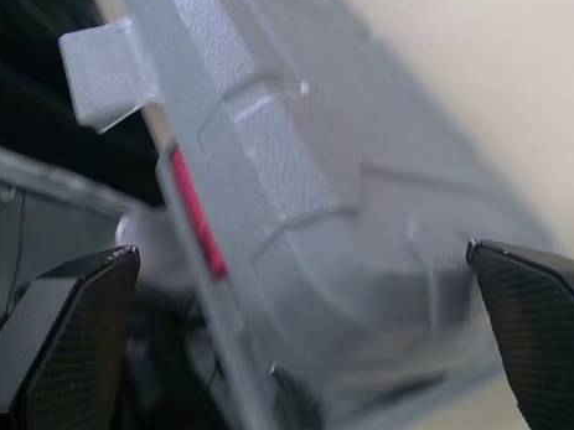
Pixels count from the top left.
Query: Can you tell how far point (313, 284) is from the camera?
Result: 8.4 centimetres.
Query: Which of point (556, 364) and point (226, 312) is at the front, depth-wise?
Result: Point (556, 364).
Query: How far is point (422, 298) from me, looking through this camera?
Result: 9.0 centimetres.
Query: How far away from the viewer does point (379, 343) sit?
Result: 8.6 centimetres.
